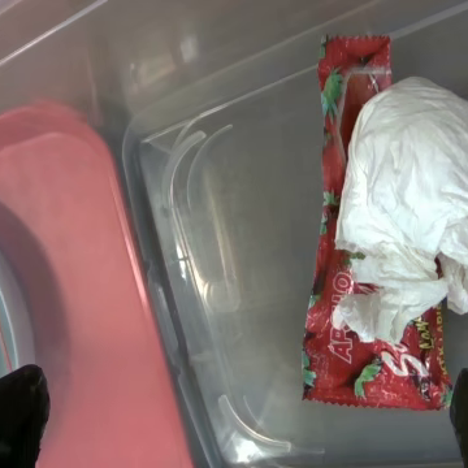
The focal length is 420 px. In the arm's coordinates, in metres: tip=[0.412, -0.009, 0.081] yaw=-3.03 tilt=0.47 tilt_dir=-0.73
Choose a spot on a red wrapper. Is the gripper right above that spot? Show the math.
Red wrapper: at (384, 371)
Spot straight below the gripper: (309, 310)
Offset right in the image ~ 0.028 m
Offset up in the image ~ -0.021 m
Image right, in the arm's axes = (cos(yaw), sin(yaw)) = (cos(-3.03), sin(-3.03)) = (-0.994, -0.111)
Image up, in the arm's axes = (-sin(yaw), cos(yaw)) = (0.111, -0.994)
Move = offset right * image right + offset up * image up = 0.028 * (-0.994, -0.111) + (-0.021) * (0.111, -0.994) = (-0.030, 0.018) m
Target = tip + move = (0.412, -0.009) + (-0.030, 0.018) = (0.382, 0.009) m
Length of the move = sqrt((-0.030)**2 + 0.018**2) = 0.035 m
Lined up (within 0.02 m)? 0.035 >= 0.02, so no
